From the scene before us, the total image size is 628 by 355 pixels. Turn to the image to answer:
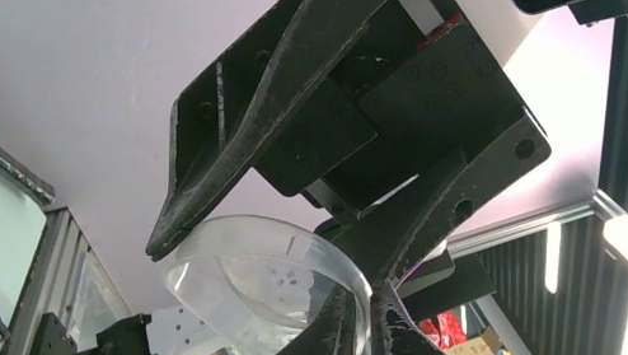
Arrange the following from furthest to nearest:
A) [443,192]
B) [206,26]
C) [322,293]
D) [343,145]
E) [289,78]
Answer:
[206,26] > [343,145] > [443,192] > [289,78] > [322,293]

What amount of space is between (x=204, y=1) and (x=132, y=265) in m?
0.45

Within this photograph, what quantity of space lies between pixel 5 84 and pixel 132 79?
15.3cm

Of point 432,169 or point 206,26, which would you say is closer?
point 432,169

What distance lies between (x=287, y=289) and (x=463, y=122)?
10.6 centimetres

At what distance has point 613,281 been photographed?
3.03 meters

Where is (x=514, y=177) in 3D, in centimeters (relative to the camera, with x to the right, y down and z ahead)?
(7.6, 0.0, 20.0)

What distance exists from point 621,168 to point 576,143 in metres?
2.25

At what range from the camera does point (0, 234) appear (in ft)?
2.16

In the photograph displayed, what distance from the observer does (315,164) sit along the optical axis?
0.735ft

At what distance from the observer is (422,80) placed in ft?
0.67

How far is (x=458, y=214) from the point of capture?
0.20m

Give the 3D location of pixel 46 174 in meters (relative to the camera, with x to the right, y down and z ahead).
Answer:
(-0.381, -0.001, 0.826)

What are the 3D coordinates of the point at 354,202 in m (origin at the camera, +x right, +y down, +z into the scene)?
(0.018, 0.011, 0.242)

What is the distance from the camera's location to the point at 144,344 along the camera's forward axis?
1.986 ft

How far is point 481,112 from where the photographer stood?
0.21 metres

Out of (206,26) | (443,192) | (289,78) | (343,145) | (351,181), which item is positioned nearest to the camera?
(289,78)

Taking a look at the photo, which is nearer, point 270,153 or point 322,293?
point 322,293

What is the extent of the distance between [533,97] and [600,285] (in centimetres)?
277.2

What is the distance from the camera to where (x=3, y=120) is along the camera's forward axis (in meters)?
0.78

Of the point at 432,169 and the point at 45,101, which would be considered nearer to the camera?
the point at 432,169

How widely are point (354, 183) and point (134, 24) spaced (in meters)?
0.60

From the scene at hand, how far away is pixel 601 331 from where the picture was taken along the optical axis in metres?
3.29
